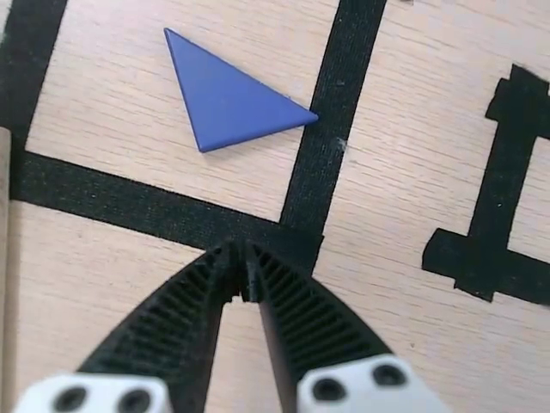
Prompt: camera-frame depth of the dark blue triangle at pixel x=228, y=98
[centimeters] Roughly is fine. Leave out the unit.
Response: 15

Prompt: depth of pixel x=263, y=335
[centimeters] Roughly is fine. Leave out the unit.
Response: 16

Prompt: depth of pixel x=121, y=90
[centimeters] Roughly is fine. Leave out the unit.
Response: 15

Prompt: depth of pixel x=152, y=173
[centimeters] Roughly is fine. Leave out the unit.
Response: 15

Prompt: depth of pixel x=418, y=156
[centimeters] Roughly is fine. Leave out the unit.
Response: 16

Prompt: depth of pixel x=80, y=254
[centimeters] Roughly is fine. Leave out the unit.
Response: 15

